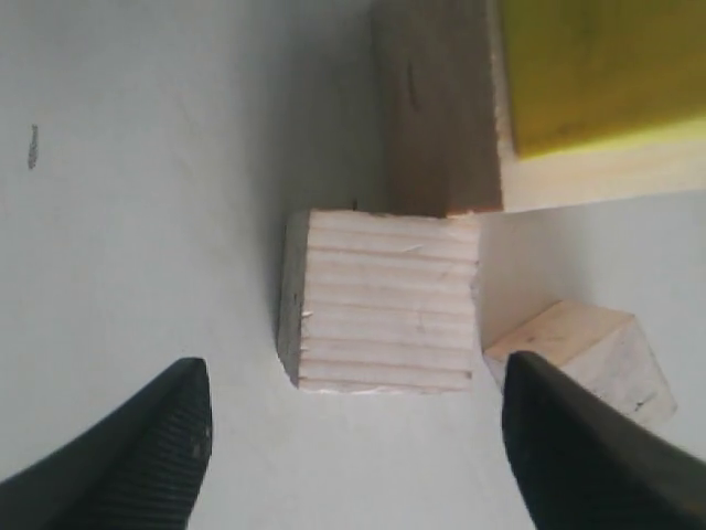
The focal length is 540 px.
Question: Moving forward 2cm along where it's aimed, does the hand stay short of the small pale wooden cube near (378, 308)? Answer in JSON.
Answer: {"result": true}

